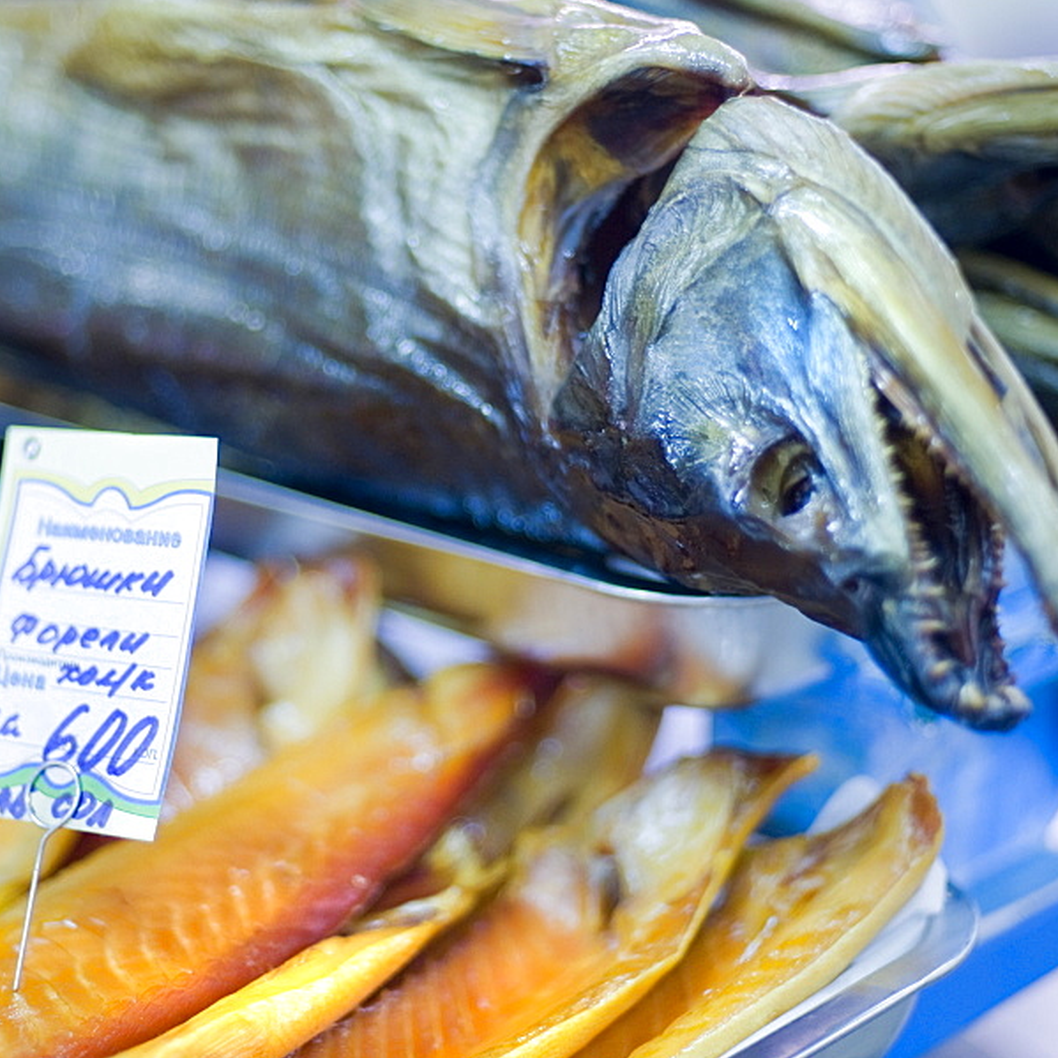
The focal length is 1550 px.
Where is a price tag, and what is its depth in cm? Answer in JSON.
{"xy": [82, 631], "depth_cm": 30.5}
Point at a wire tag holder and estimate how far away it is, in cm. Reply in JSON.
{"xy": [48, 827], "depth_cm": 30.1}
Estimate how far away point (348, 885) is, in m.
0.327
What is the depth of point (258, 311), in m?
0.405
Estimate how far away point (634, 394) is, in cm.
29.8
